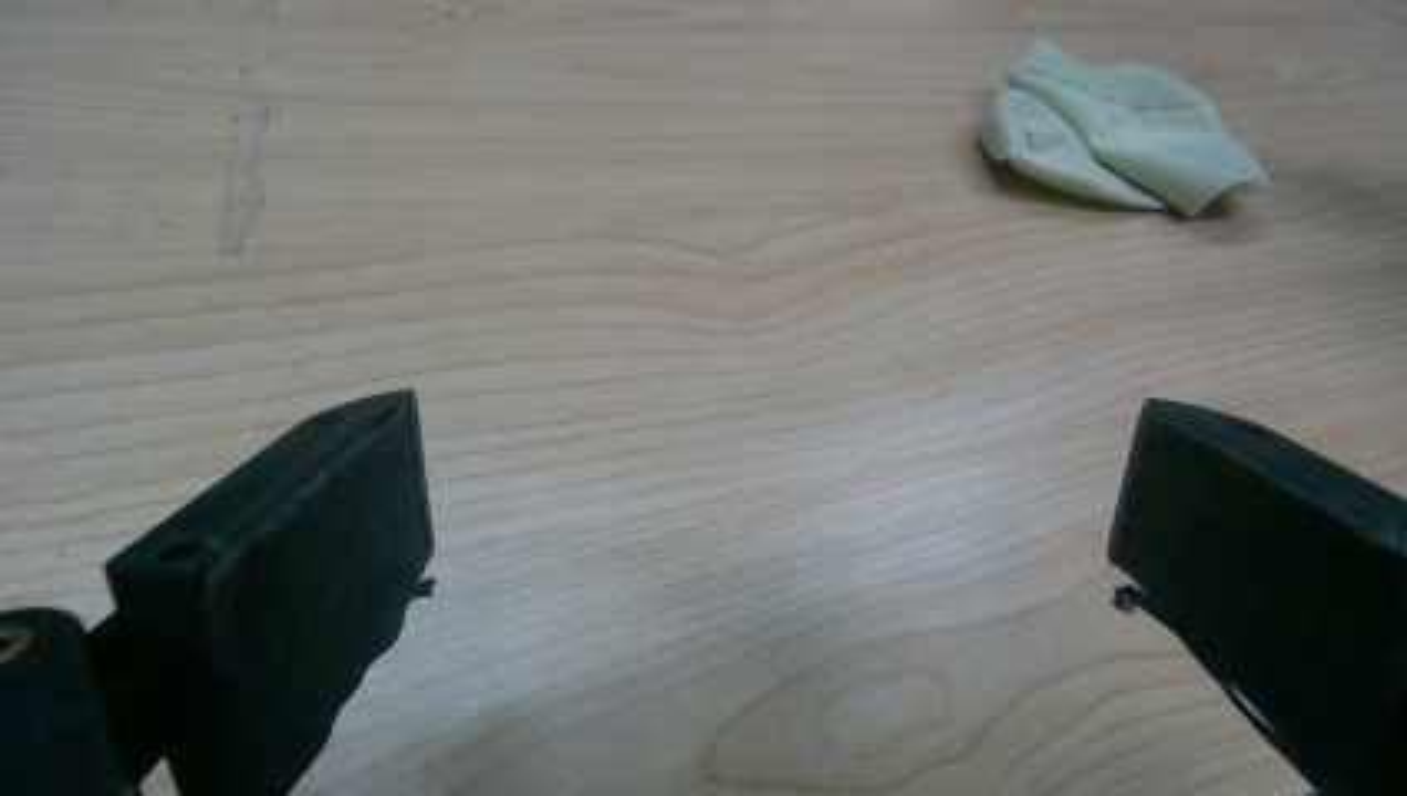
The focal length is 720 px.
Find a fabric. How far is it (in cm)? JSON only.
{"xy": [1146, 124], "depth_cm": 26.0}
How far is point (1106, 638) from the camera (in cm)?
13.4
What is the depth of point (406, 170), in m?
0.20
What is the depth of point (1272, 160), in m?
0.29
